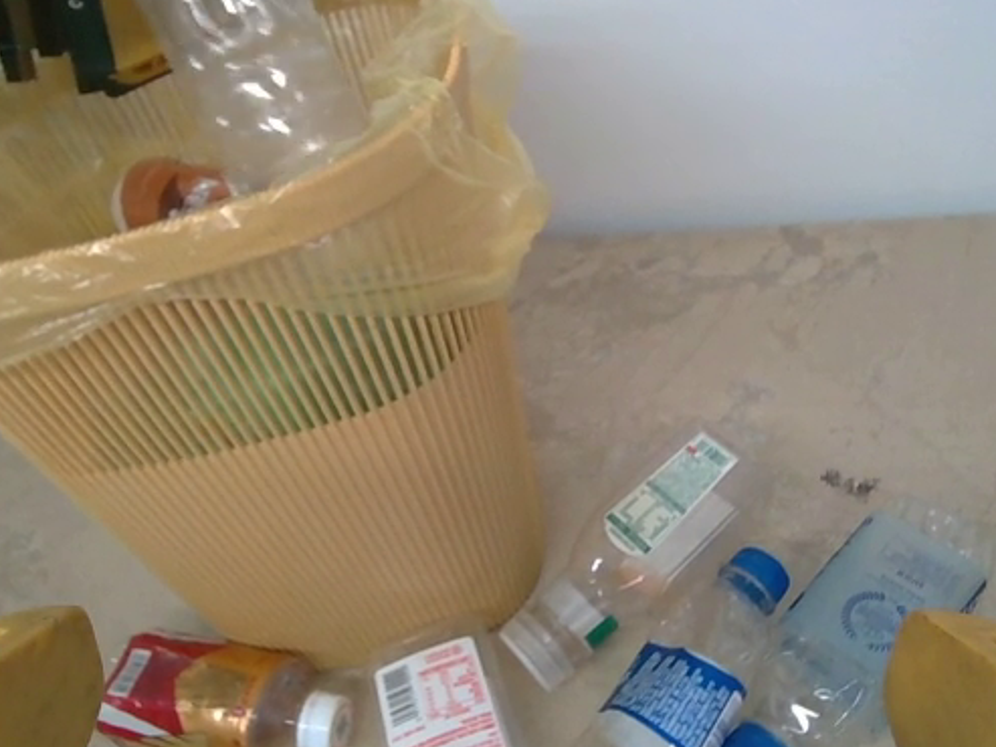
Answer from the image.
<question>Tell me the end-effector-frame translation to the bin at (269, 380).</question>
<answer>Left: 8.0 cm, then down: 6.2 cm, then forward: 18.1 cm</answer>
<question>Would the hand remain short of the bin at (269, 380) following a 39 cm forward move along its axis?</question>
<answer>No</answer>
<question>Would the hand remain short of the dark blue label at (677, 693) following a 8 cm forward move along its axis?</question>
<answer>Yes</answer>
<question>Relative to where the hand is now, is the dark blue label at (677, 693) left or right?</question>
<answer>Right</answer>
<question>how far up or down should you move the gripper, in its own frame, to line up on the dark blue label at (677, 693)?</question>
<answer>Down: 20.8 cm</answer>
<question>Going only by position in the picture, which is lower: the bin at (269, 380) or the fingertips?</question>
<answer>The fingertips</answer>
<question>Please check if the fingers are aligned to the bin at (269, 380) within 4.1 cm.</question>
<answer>No</answer>
